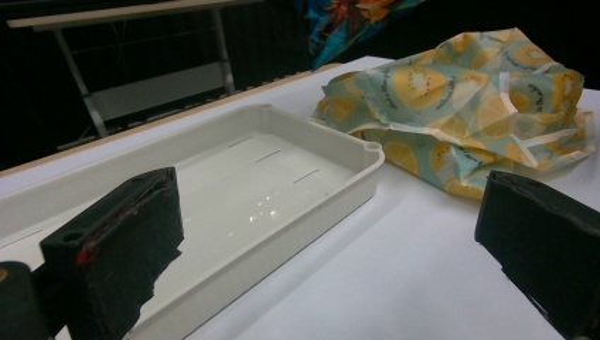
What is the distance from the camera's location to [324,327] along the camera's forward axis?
0.602ft

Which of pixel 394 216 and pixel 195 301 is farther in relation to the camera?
pixel 394 216

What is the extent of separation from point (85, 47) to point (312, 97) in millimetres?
1531

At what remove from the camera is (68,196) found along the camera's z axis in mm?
287

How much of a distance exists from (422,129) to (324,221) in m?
0.127

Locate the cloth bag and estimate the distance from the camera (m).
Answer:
[460,121], 0.274 m

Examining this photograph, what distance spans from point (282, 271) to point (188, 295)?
70 mm

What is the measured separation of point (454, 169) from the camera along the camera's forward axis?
0.862 ft

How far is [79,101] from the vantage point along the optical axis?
155.0 cm

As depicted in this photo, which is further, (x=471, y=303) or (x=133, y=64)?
(x=133, y=64)

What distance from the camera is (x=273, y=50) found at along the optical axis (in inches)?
80.38

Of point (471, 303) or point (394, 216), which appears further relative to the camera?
point (394, 216)

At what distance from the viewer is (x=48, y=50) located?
1383mm

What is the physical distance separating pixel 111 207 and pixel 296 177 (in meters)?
0.253

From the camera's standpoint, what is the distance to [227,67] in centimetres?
188.5

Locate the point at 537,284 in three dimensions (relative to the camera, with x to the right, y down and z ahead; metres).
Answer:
(0.057, 0.028, 0.074)

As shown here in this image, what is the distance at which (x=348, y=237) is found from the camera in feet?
0.800

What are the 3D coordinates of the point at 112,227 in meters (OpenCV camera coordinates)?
(-0.039, 0.012, 0.063)
